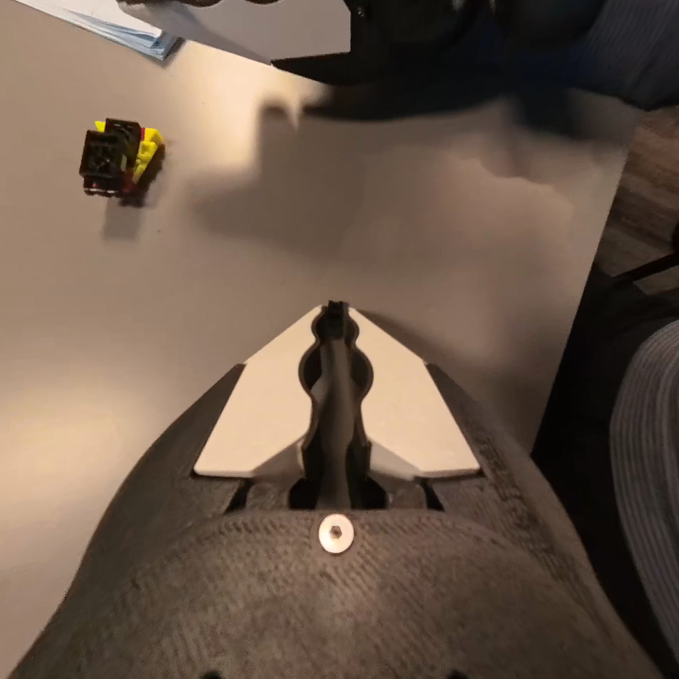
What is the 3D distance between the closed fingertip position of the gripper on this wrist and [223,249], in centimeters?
7.3

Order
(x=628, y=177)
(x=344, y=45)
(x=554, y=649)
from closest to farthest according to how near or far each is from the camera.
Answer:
(x=554, y=649) → (x=344, y=45) → (x=628, y=177)

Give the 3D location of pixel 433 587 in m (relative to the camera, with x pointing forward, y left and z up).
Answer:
(0.044, -0.014, -0.038)

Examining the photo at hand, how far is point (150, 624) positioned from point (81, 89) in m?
0.258

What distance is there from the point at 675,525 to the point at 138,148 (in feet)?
1.184

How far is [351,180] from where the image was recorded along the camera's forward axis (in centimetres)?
17.4

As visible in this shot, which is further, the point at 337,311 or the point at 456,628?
the point at 337,311

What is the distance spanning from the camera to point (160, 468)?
2.52 inches

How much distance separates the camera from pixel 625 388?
211 mm

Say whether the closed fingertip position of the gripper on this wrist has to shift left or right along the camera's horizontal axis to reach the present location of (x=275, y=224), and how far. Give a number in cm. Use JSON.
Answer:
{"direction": "left", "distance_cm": 3.7}

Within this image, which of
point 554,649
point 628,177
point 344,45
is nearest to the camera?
point 554,649

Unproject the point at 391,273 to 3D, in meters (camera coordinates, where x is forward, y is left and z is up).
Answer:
(0.164, -0.030, 0.038)

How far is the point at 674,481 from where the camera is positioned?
0.541 feet

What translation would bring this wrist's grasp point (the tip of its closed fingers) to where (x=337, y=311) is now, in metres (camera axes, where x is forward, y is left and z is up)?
(0.003, 0.001, 0.000)

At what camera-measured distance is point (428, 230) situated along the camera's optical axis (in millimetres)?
172

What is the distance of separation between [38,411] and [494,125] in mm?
309

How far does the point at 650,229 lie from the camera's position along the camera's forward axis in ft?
3.331

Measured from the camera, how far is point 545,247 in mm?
178

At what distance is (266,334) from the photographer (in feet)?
0.491

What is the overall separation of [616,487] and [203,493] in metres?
0.251

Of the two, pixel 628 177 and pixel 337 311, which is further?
pixel 628 177

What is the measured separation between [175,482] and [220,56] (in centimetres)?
24.8

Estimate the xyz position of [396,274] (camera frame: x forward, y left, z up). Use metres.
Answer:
(0.164, -0.033, 0.037)

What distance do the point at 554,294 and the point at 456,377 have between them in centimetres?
8.4

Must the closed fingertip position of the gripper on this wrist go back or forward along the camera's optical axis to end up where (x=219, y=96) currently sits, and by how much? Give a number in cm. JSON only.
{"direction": "forward", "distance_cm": 2.4}

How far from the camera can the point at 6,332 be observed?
0.448 ft

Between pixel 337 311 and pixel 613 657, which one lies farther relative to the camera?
pixel 337 311
